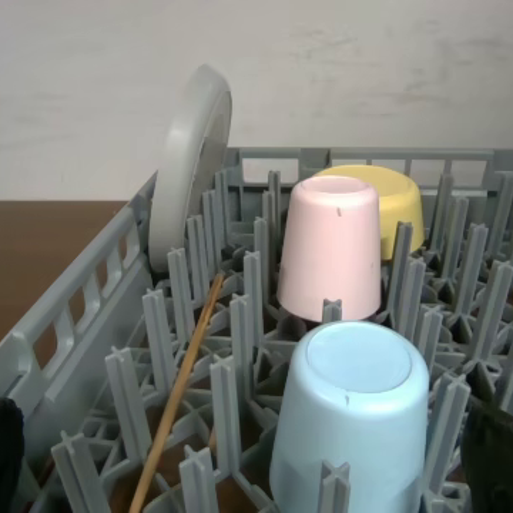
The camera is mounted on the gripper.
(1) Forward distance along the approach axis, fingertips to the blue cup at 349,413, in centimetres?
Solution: 6.5 cm
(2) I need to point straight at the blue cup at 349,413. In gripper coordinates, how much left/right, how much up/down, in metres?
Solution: 0.042 m to the right, 0.059 m down
